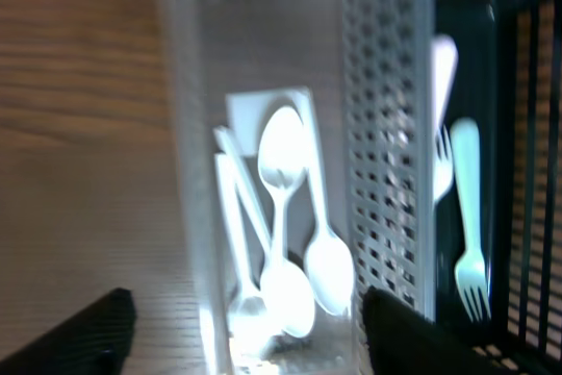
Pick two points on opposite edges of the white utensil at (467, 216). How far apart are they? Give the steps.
True size ≈ 16.2 cm
Edges: (461, 119), (474, 318)
Size in pixels = √((474 - 461)² + (318 - 119)²) = 199 px
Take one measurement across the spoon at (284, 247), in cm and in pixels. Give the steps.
True size ≈ 17.8 cm
Edges: (276, 112), (290, 334)
Size in pixels = √((290 - 276)² + (334 - 112)²) = 222 px
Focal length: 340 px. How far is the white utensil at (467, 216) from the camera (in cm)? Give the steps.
Distance from the camera = focal length × true size / size in pixels = 340 × 16.2 / 199 = 27.7 cm
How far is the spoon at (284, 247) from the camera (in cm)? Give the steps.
Distance from the camera = focal length × true size / size in pixels = 340 × 17.8 / 222 = 27.3 cm
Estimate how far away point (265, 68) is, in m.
0.244
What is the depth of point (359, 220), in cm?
25.0
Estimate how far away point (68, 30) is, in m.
0.229
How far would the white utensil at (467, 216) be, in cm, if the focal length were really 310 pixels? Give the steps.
Distance from the camera = focal length × true size / size in pixels = 310 × 16.2 / 199 = 25.2 cm
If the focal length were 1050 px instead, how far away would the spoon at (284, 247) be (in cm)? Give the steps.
Distance from the camera = focal length × true size / size in pixels = 1050 × 17.8 / 222 = 84.2 cm
